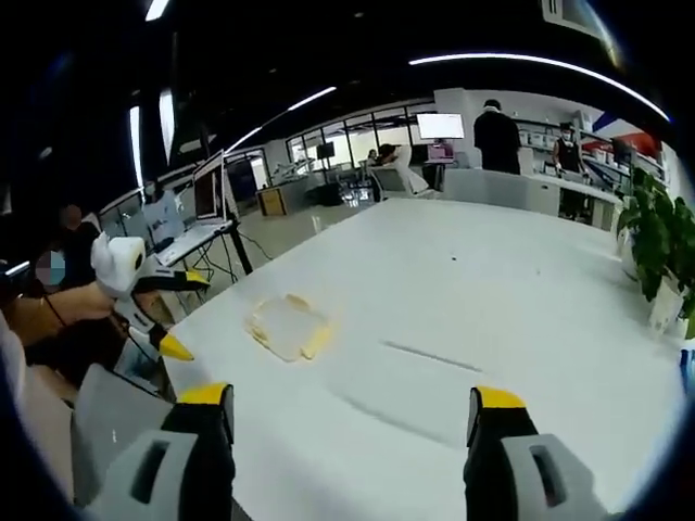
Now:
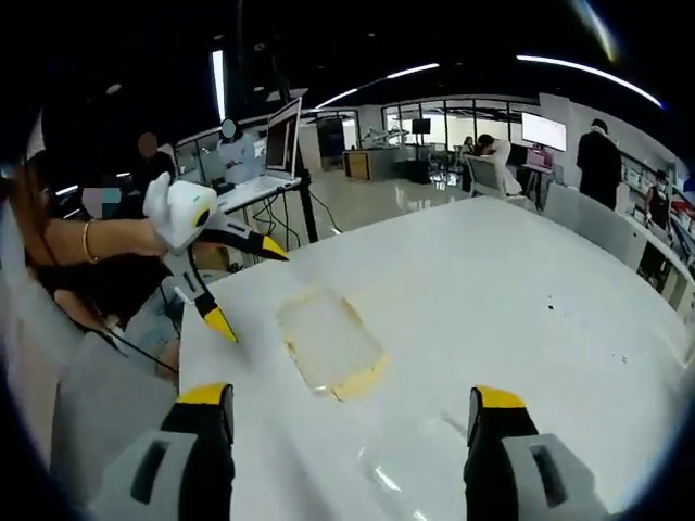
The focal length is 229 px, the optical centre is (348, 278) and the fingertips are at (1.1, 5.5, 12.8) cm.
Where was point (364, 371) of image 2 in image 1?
[320, 334]
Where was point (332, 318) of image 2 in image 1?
[286, 312]
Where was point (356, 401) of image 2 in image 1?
[320, 355]
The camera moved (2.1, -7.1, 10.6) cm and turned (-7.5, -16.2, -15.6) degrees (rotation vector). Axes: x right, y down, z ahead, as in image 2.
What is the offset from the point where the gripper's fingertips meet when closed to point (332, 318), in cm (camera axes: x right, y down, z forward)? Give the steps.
In image 1: (286, 312)
Lens distortion: small
Without the rotation = (286, 312) rotated by (7.5, 16.2, 15.6) degrees = (349, 273)
Shift in y = 273 − 318 = -45 px
Pixels from centre = 273 − 278 = -5 px
Depth = (focal length × move down − pixels from centre × move ahead) ÷ shift = (229 × (-7.1) − (-5) × 10.6) ÷ (-45) = (-1625.9 − (-53)) ÷ (-45) = -1572.9 ÷ (-45) = 35.0 cm
Right of the camera ≈ -2.5 cm
Down from the camera ≈ 6.3 cm
Offset = (right, down, depth) − fingertips = (-2.5, 6.3, 35.0) − (1.1, 5.5, 12.8) = (-3.6, 0.8, 22.2) cm
Would closing now pinch that exact spot? no
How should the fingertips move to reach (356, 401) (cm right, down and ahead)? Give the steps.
In image 1: (320, 355)
Lens distortion: too large to triangulate
Depth by eye ≈ 23.1 cm
Right of the camera ≈ 0.9 cm
Down from the camera ≈ 13.8 cm
Offset = (right, down, depth) − fingertips = (0.9, 13.8, 23.1) − (1.1, 5.5, 12.8) = (-0.2, 8.3, 10.3) cm
Would closing now pinch that exact spot? no
